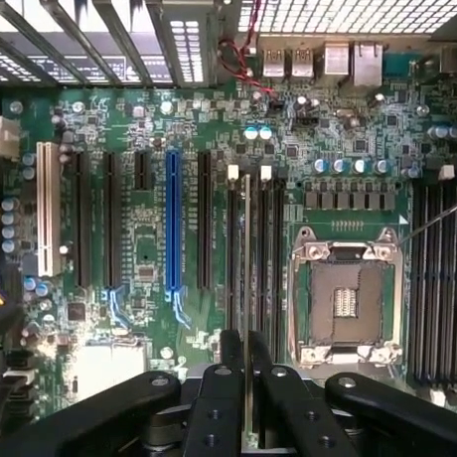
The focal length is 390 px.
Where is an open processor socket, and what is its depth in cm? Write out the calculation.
Location: (348, 298)
Endpoints: (287, 302), (401, 304)
Apparent size = √((401 − 287)² + (304 − 302)²) = 114 px
Real size ≈ 7.8 cm
Distance = focal length × real size / apparent size = 390 × 7.8 / 114 = 26.7 cm
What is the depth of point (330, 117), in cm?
25.9
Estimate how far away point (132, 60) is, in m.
0.211
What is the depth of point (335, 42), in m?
0.226
